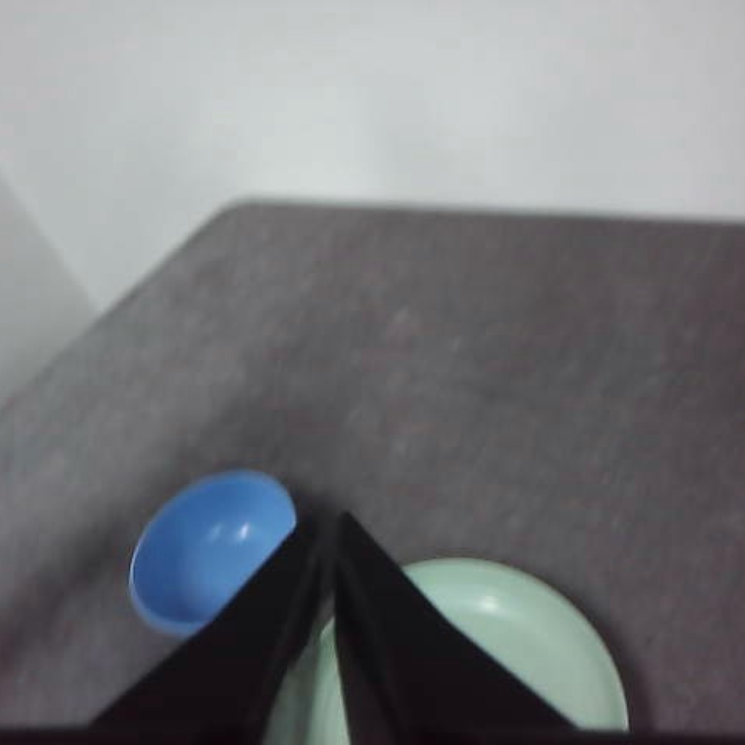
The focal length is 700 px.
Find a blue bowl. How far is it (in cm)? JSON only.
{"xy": [199, 550], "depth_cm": 57.5}
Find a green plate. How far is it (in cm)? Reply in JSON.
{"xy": [514, 613], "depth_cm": 46.8}
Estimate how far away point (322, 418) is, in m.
0.670
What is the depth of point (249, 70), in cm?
89.4
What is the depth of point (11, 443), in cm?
79.5
